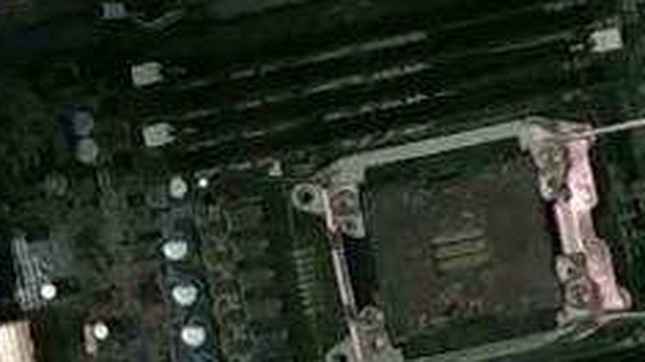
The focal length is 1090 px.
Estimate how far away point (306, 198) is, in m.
0.365
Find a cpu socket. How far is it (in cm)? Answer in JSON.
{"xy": [470, 253], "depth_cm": 36.3}
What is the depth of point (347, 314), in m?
0.360
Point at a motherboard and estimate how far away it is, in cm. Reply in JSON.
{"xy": [569, 174], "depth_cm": 35.9}
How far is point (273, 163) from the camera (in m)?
0.366
